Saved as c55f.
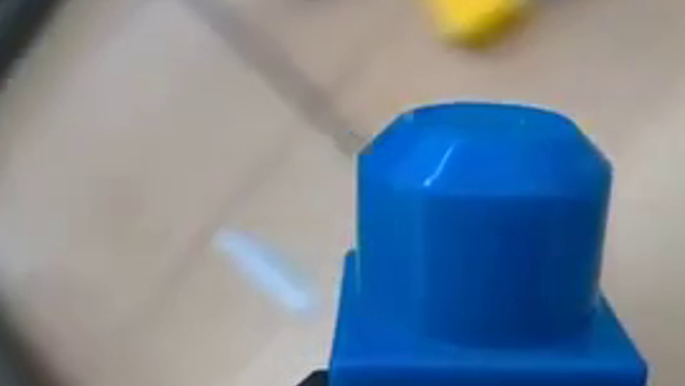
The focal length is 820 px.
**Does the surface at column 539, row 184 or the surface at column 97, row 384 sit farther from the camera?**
the surface at column 97, row 384

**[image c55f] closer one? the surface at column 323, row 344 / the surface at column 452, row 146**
the surface at column 452, row 146

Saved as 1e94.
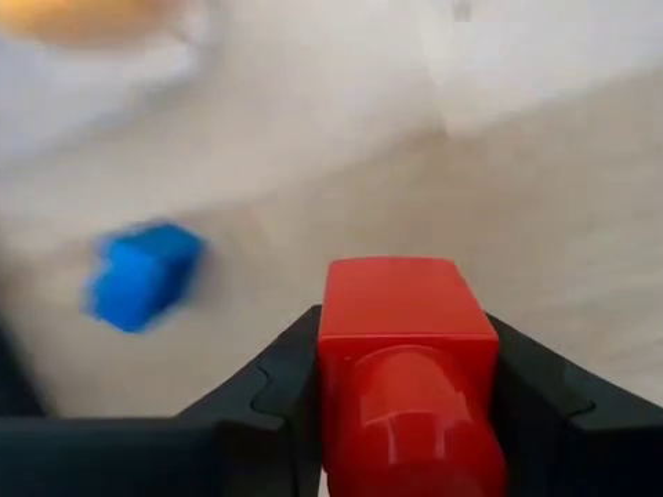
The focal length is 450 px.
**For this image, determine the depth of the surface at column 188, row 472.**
3.6cm

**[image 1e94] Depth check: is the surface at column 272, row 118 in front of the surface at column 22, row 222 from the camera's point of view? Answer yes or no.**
yes

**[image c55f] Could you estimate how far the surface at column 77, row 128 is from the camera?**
33.3cm

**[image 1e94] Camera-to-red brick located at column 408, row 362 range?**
7.2cm

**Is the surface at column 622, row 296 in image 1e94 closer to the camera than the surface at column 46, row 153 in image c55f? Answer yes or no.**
yes

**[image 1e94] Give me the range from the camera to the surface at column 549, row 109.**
14.7cm

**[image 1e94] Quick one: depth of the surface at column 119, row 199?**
18.8cm

